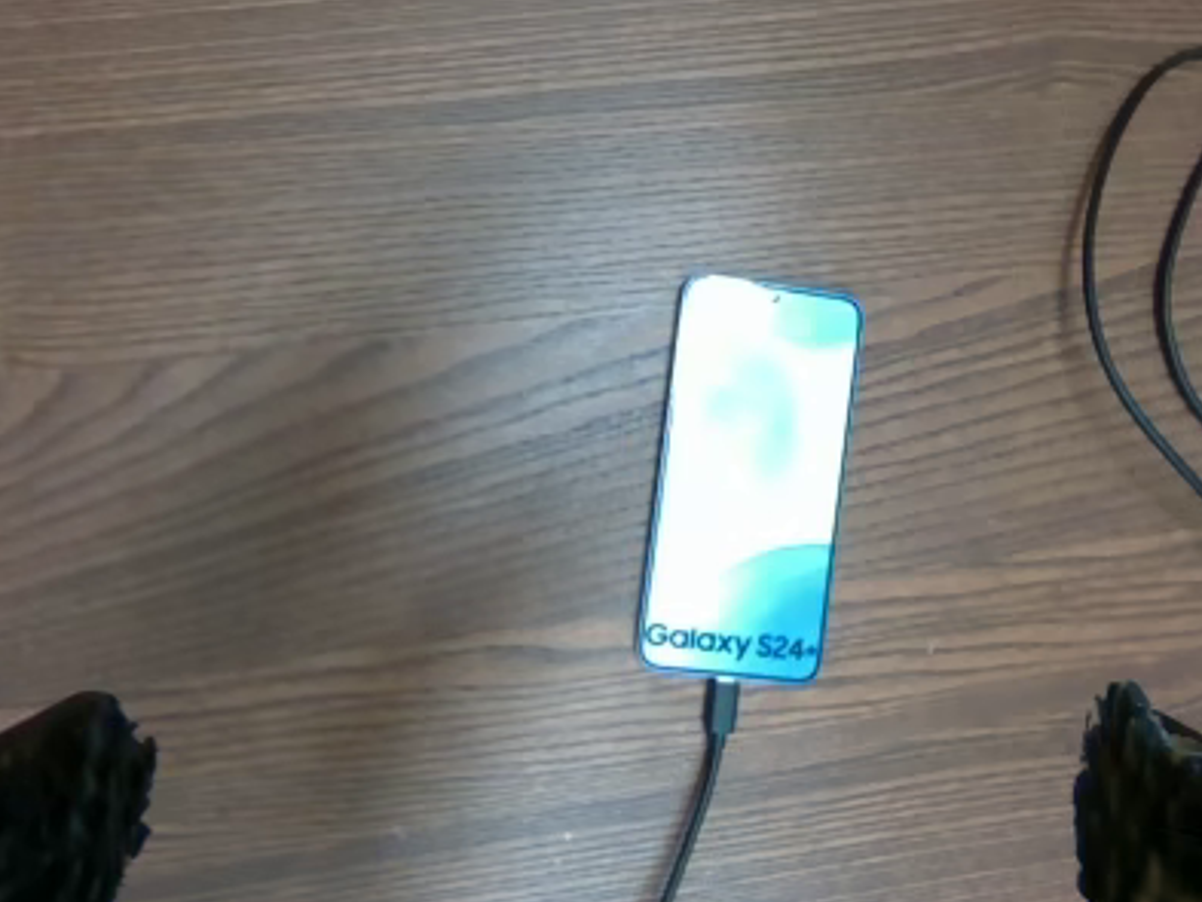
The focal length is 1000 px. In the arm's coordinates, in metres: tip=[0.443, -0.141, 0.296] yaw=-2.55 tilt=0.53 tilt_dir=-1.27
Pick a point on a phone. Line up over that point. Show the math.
Phone: pixel (766, 337)
Spot straight below the gripper: (490, 520)
Gap right in the image ≈ 0.108 m
Gap up in the image ≈ 0.074 m
Image right, in the arm's axes = (cos(yaw), sin(yaw)) = (cos(-2.55), sin(-2.55)) = (-0.830, -0.558)
Image up, in the arm's axes = (-sin(yaw), cos(yaw)) = (0.558, -0.830)
Move = gap right * image right + gap up * image up = 0.108 * (-0.830, -0.558) + 0.074 * (0.558, -0.830) = (-0.048, -0.122) m
Target = tip + move = (0.443, -0.141) + (-0.048, -0.122) = (0.395, -0.263) m
Distance to move = sqrt((-0.048)^2 + (-0.122)^2) = 0.131 m
Lined up to begin with (within 0.02 m)? 0.131 >= 0.02, so no
